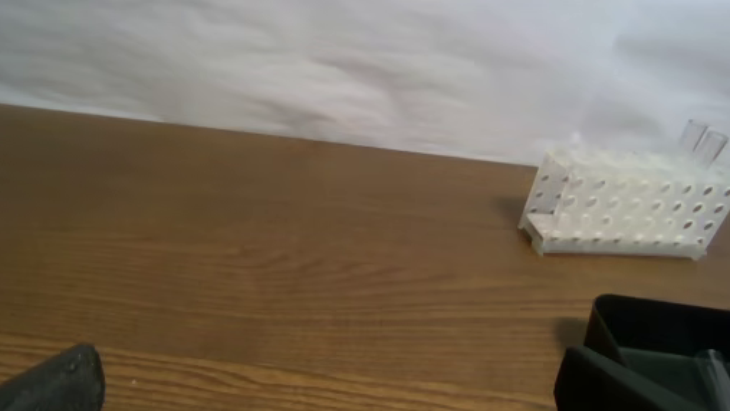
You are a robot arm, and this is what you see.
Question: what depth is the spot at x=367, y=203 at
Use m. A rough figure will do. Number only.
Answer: 0.51

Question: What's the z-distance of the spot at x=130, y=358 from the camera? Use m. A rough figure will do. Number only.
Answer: 0.29

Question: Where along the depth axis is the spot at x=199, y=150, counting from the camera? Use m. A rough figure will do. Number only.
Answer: 0.57

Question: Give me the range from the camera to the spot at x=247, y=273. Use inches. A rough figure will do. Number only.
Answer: 15

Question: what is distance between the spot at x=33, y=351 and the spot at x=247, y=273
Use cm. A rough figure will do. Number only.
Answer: 16

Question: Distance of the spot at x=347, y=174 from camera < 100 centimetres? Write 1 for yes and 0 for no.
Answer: 1

